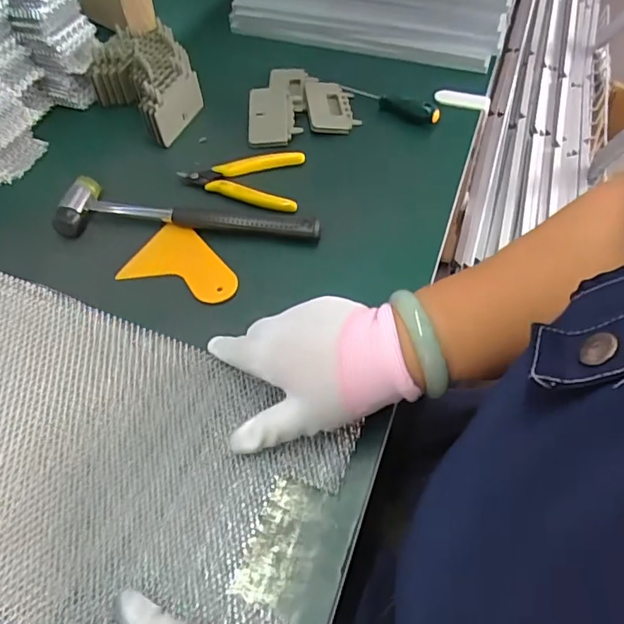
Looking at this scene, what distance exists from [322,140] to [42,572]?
1.516 feet

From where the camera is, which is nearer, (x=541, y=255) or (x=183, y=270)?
(x=541, y=255)

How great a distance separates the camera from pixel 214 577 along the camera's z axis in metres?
0.308

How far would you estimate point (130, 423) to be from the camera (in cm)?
36.5

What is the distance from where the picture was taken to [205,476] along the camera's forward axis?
34.3cm

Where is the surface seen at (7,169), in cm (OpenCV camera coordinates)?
(-30.3, -14.1, 51.4)

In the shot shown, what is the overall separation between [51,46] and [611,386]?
1.959 ft

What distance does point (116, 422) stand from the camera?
36.4 cm

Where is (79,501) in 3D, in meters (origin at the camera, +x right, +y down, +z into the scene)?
(-0.150, 0.122, 0.334)

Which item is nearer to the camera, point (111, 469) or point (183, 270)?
point (111, 469)

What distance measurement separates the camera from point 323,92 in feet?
1.918

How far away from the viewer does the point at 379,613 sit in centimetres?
32.6

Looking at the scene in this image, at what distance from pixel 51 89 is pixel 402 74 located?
41.4 centimetres

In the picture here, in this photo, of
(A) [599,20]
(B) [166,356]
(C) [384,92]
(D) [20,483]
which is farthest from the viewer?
(A) [599,20]

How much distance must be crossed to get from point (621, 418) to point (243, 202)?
0.393 meters

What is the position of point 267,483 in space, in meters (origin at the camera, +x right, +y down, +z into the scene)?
(-0.029, 0.113, 0.340)

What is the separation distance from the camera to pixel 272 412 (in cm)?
33.5

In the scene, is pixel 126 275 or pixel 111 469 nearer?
pixel 111 469

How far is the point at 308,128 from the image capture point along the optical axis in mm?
555

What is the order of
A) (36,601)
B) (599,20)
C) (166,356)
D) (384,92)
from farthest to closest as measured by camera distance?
1. (599,20)
2. (384,92)
3. (166,356)
4. (36,601)

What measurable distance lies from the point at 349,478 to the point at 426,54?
0.529 metres

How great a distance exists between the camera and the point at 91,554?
316mm

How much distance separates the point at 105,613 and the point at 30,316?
0.221 meters
